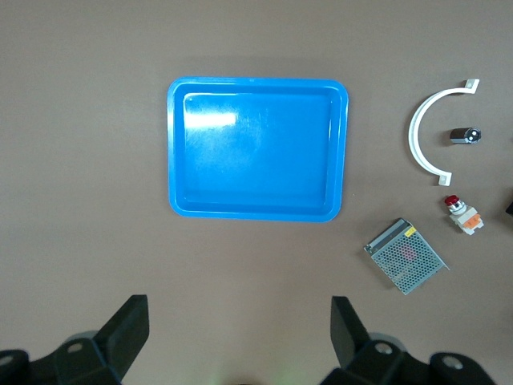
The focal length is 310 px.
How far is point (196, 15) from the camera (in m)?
0.575
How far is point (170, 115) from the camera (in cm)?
59.1
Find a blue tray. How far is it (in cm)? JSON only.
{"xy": [257, 144], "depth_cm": 61.1}
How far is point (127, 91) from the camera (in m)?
0.604
